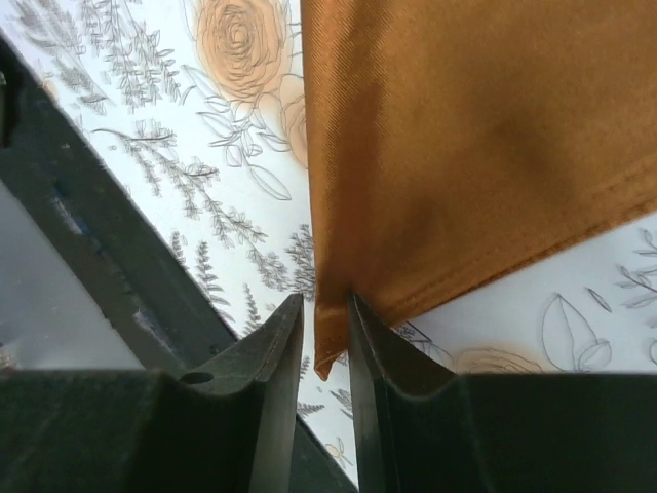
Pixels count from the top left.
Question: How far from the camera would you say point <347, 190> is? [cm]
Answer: 12.9cm

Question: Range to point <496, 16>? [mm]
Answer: 89mm

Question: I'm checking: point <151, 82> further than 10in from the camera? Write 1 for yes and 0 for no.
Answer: 0

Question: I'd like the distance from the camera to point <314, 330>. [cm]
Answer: 16.3cm

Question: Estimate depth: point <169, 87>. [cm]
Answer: 15.9cm

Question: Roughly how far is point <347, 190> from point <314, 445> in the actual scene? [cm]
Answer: 15.0cm

